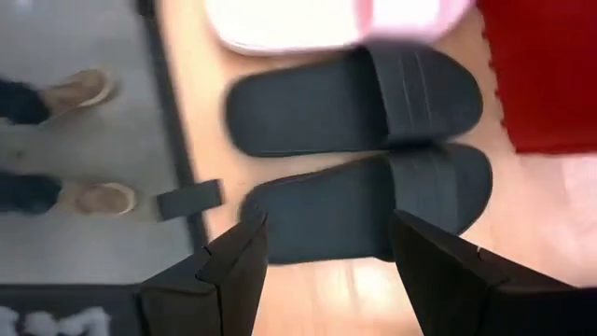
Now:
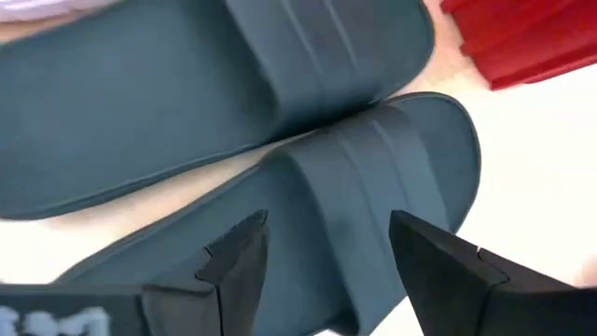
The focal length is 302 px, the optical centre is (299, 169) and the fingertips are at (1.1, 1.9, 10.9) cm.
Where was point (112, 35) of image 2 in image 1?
[310, 77]
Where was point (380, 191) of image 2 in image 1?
[424, 195]
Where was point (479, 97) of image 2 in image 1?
[505, 155]
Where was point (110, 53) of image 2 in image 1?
[306, 86]
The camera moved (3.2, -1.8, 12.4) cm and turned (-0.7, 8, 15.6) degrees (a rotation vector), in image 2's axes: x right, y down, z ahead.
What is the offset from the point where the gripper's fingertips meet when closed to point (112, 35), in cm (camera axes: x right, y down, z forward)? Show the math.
Match in image 1: (310, 77)
Lens distortion: small
With the camera's turn undone = (310, 77) rotated by (0.7, -8, -15.6) degrees = (242, 78)
Shift in x = 242 - 112 = 130 px
Pixels from centre = 242 - 299 = -57 px
Depth = (focal length * move right - pixels from centre * move ahead) / shift = (302 * 3.2 - (-57) * 12.4) / 130 = (966.4 - (-706.8)) / 130 = 1673.2 / 130 = 12.9 cm
Right of the camera: about -8.2 cm
Down from the camera: about -5.8 cm
From the fingertips = (right, down, depth) - fingertips = (-8.2, -5.8, 12.9) - (1.1, 1.9, 10.9) = (-9.3, -7.7, 2.0) cm
Is that point where the fingertips would close? no
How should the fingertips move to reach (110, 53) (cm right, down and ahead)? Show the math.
Match in image 1: (306, 86)
Lens distortion: small
With the camera's turn undone = (306, 86) rotated by (0.7, -8, -15.6) degrees = (241, 88)
Shift in x = 241 - 110 = 131 px
Pixels from centre = 241 - 299 = -58 px
Depth = (focal length * move right - pixels from centre * move ahead) / shift = (302 * 3.2 - (-58) * 12.4) / 131 = (966.4 - (-719.2)) / 131 = 1685.6 / 131 = 12.9 cm
Right of the camera = (x - centre x) * depth / focal length = (110 - 299) * 12.9 / 302 = -8.1 cm
Down from the camera = (y - centre y) * depth / focal length = (53 - 169) * 12.9 / 302 = -5.0 cm
From the fingertips = (right, down, depth) - fingertips = (-8.1, -5.0, 12.9) - (1.1, 1.9, 10.9) = (-9.2, -6.9, 2.0) cm
Is that point where the fingertips would close? no
